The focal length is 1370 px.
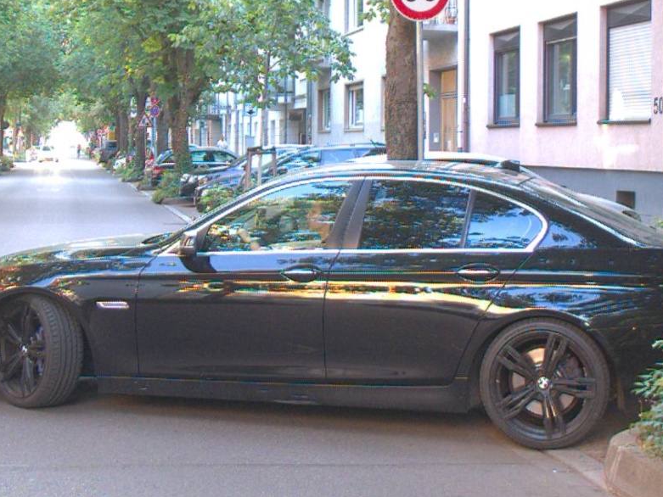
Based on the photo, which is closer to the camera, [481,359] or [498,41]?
[481,359]

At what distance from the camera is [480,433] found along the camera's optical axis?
7741mm

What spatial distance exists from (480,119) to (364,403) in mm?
23808

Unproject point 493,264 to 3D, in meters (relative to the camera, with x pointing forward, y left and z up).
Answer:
(7.41, -0.86, -0.08)

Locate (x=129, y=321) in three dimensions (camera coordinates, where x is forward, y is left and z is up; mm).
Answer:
(7838, 1158, -394)

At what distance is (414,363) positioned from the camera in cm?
750

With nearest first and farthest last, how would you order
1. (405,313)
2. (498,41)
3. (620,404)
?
(405,313)
(620,404)
(498,41)

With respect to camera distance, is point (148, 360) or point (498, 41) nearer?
point (148, 360)

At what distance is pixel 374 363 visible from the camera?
7.58m

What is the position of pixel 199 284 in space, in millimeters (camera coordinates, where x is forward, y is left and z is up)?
(7729, 748, -195)

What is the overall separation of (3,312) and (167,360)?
1189mm

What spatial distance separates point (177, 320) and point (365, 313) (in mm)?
1101

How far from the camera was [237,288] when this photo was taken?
7.68 metres

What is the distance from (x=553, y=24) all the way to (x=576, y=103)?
1.75 m

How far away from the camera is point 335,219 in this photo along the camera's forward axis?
26.5ft

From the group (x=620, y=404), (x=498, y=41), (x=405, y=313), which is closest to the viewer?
(x=405, y=313)

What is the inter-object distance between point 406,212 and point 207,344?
160 cm

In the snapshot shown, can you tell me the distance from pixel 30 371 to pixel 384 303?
2.25 meters

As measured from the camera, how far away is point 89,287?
786 cm

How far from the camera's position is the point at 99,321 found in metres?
7.87

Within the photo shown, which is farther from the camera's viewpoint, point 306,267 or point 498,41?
point 498,41

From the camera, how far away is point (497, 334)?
770 cm

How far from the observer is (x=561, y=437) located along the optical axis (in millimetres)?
7347
